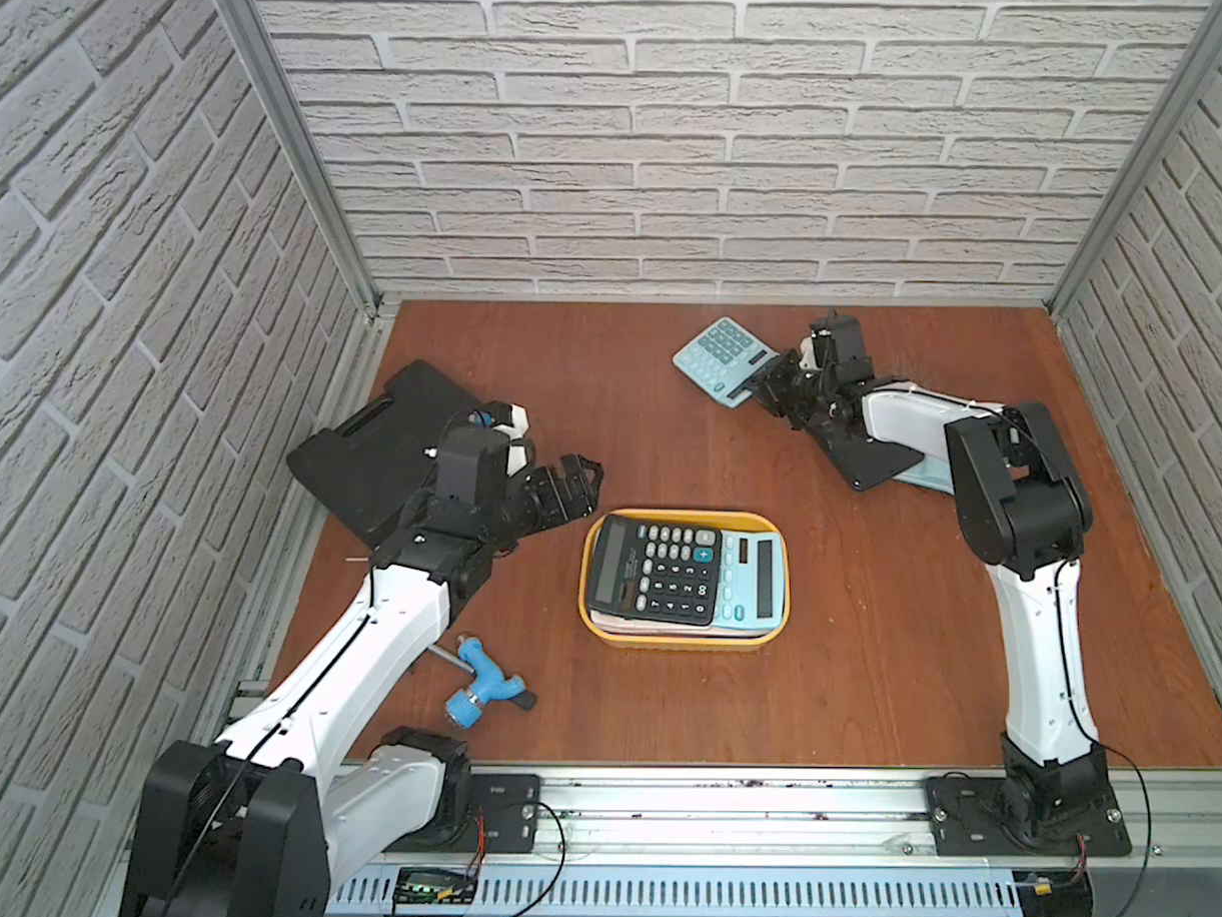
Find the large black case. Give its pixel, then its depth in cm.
(362, 466), 96.5 cm
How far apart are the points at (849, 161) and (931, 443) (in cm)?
51.8
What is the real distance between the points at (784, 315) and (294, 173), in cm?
77.3
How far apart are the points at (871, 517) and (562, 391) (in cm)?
48.6
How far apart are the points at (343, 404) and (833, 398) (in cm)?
76.3
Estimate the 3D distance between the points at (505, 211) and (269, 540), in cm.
57.8
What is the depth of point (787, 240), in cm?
118.4
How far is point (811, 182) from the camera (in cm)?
109.5
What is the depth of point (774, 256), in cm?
120.4
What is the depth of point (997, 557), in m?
0.61
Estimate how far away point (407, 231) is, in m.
1.17
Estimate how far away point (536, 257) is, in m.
1.21
